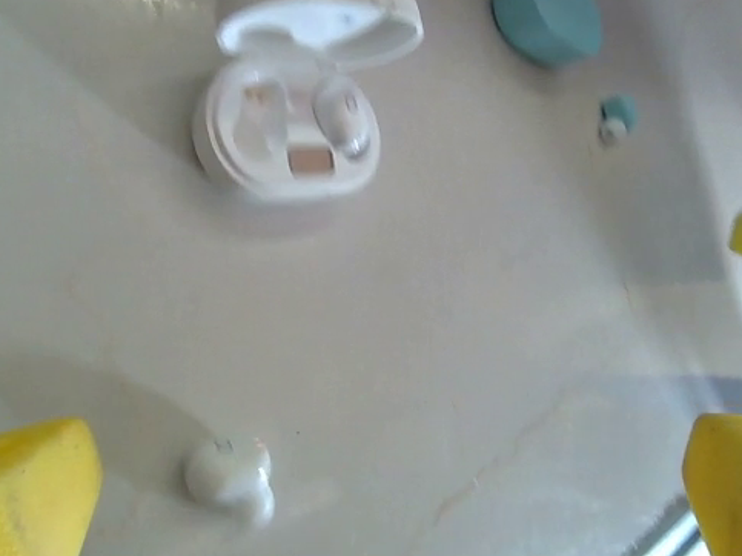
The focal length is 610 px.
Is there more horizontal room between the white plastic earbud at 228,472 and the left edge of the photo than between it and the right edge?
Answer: no
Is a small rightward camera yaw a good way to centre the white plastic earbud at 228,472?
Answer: no
